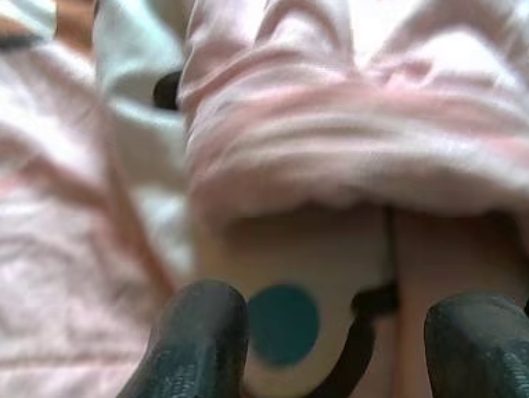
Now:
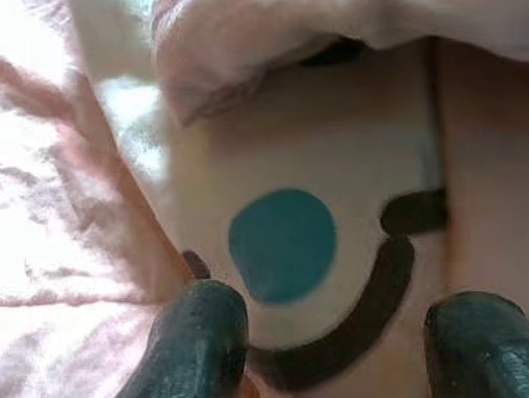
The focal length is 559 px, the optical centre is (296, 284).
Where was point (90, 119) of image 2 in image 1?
[120, 214]
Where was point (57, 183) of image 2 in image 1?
[92, 263]
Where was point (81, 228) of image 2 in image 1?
[112, 300]
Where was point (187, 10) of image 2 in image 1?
[222, 168]
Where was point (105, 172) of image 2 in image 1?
[133, 257]
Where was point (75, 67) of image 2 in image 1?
[104, 168]
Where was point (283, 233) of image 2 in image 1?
[281, 316]
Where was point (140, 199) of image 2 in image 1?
[164, 279]
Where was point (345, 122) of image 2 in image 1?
[326, 238]
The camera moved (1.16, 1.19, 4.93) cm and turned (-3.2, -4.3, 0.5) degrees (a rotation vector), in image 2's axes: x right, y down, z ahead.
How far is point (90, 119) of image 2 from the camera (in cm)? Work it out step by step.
Match in image 1: (120, 214)
Lens distortion: small
With the camera's turn undone = (120, 214) rotated by (3.2, 4.3, -0.5) degrees = (163, 185)
Shift in x = 163 − 90 = 73 px
Pixels from centre = 163 − 296 = -133 px
Depth = (focal length × move right − pixels from centre × move ahead) / shift = (559 × 1.16 − (-133) × 4.93) / 73 = (648.44 − (-655.69)) / 73 = 1304.13 / 73 = 17.9 cm
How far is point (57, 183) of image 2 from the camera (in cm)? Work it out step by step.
Match in image 1: (92, 263)
Lens distortion: small
With the camera's turn undone = (92, 263) rotated by (3.2, 4.3, -0.5) degrees = (137, 234)
Shift in x = 137 − 57 = 80 px
Pixels from centre = 137 − 296 = -159 px
Depth = (focal length × move right − pixels from centre × move ahead) / shift = (559 × 1.16 − (-159) × 4.93) / 80 = (648.44 − (-783.87)) / 80 = 1432.31 / 80 = 17.9 cm
